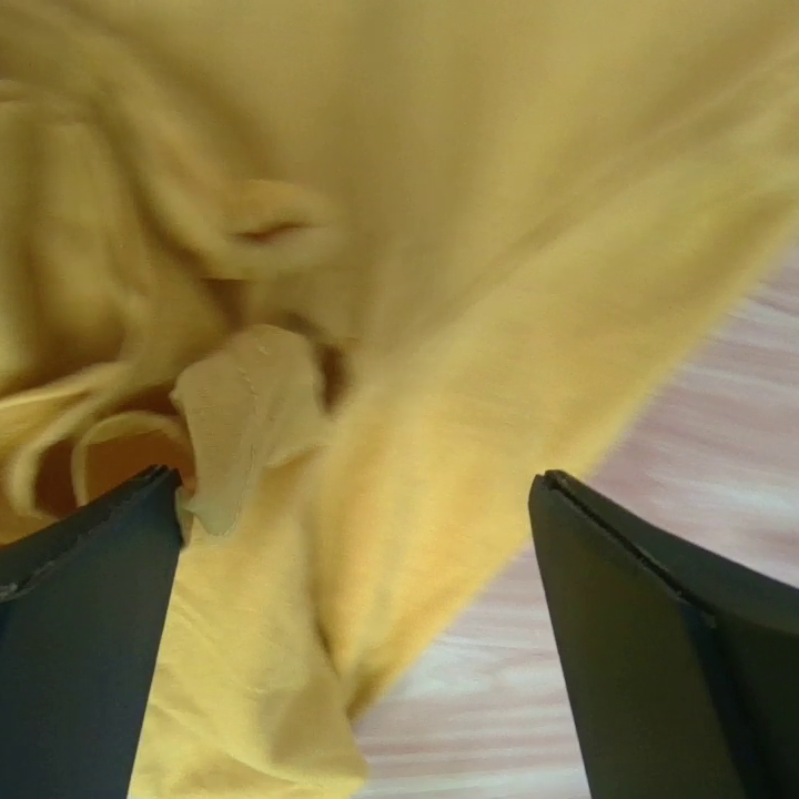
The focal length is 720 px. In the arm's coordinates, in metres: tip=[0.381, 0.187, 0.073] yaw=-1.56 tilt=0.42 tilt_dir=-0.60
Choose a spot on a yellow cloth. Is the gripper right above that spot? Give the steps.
Yellow cloth: pixel (314, 248)
Where the gripper would land: (323, 403)
Offset right in the picture ≈ 0.002 m
Offset up in the picture ≈ 0.034 m
Picture right, in the arm's axes = (cos(yaw), sin(yaw)) = (cos(-1.56), sin(-1.56)) = (0.011, -1.000)
Picture up, in the arm's axes = (-sin(yaw), cos(yaw)) = (1.000, 0.011)
Move = offset right × picture right + offset up × picture up = 0.002 × (0.011, -1.000) + 0.034 × (1.000, 0.011) = (0.034, -0.002) m
Goal = tip + move = (0.381, 0.187) + (0.034, -0.002) = (0.415, 0.185) m
Distance to move = √(0.034² + (-0.002)²) = 0.034 m
Lined up (within 0.02 m)? 0.034 ≥ 0.02, so no
